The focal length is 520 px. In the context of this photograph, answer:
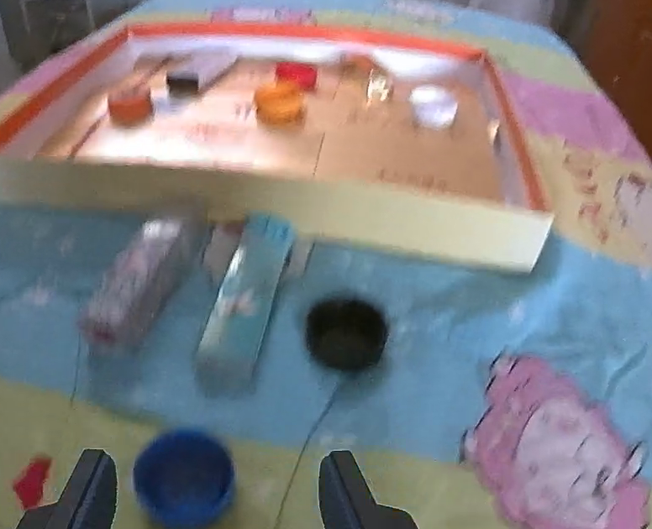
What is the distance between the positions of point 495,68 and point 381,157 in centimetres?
13.5

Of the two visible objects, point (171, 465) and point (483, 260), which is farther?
point (483, 260)

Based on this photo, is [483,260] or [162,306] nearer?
[162,306]

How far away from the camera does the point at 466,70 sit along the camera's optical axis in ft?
1.253

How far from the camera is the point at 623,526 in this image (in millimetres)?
145

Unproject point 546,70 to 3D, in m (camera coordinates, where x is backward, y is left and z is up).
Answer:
(-0.471, -0.231, 0.199)

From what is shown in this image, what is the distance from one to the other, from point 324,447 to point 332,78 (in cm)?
28.8

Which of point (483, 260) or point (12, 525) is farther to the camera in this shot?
point (483, 260)

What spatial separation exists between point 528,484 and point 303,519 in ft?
0.255

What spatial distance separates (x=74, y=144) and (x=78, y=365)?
0.177 meters

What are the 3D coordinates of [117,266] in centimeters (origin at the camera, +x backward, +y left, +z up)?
(-19.4, 8.2, 0.0)

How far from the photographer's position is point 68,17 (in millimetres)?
1772

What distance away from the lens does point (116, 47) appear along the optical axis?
0.381 metres

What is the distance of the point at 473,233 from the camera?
221 mm

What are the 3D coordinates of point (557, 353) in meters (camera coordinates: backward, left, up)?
(-0.199, -0.098, -0.034)

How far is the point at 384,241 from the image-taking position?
232 mm

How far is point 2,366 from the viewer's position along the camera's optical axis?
17.3cm

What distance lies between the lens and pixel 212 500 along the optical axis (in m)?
0.138

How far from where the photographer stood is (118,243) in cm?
23.0

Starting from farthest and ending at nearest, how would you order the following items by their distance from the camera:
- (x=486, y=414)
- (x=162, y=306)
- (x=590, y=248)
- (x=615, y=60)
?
(x=615, y=60) > (x=590, y=248) > (x=162, y=306) > (x=486, y=414)

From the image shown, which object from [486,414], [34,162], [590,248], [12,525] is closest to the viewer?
[12,525]

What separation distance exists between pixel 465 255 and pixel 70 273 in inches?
7.03

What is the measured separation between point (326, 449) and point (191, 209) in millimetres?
122
